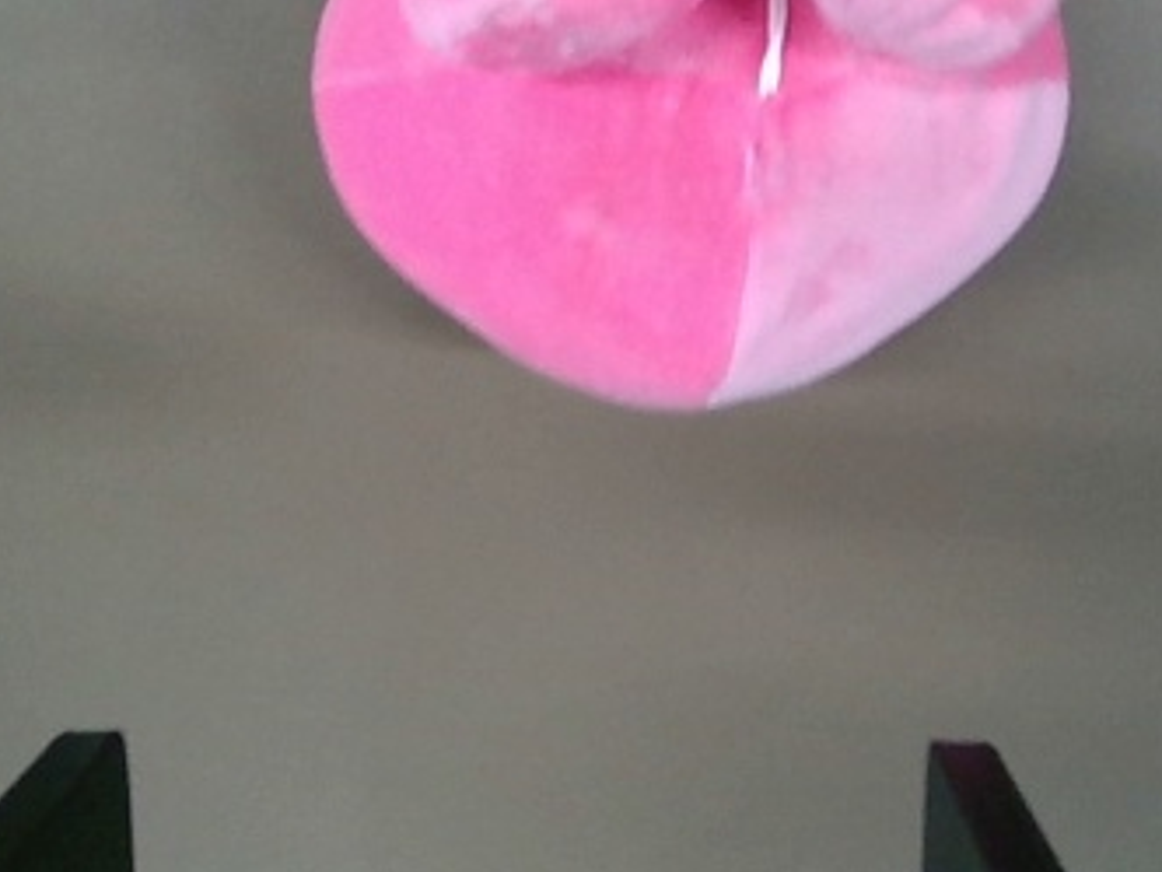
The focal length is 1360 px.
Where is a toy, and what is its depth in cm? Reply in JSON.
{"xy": [687, 75], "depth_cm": 25.3}
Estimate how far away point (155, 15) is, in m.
0.398
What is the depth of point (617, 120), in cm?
26.2
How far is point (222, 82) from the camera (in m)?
0.403
